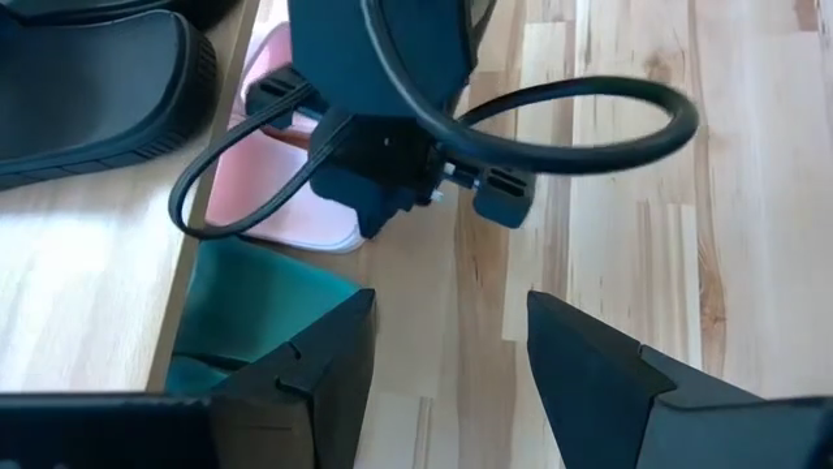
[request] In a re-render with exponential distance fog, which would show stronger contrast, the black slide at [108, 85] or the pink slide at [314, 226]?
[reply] the black slide
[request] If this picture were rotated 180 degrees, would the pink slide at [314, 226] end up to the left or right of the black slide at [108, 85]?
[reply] left
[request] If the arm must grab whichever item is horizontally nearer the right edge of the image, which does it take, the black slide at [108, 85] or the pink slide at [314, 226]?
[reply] the pink slide
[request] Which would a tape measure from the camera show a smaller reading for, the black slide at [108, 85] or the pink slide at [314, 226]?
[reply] the black slide
